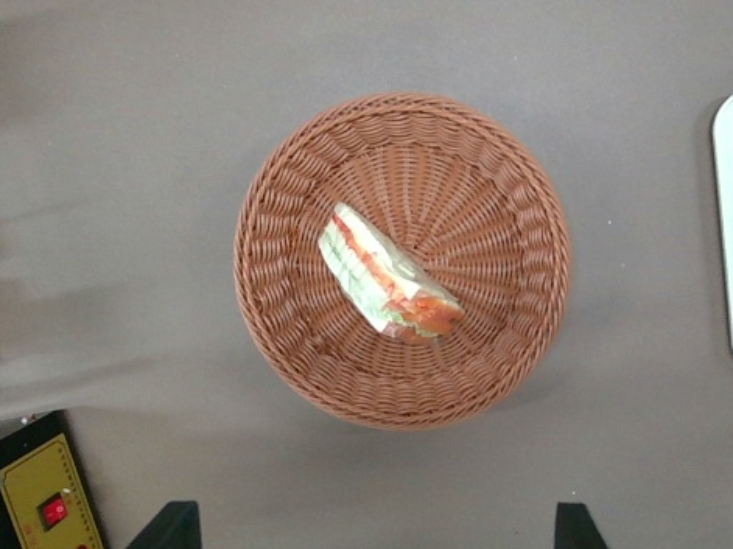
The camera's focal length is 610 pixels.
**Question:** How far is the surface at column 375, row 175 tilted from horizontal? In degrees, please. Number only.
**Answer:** 5

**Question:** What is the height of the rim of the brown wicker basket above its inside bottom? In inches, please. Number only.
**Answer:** 1.9

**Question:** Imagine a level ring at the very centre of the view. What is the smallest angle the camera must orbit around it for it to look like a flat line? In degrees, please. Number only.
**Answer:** 81

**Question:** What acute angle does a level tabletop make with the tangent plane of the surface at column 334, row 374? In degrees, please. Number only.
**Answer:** 55

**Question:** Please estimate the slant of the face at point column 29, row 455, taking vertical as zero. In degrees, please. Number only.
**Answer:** 1

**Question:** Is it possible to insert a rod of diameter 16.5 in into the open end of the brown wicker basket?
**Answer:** no

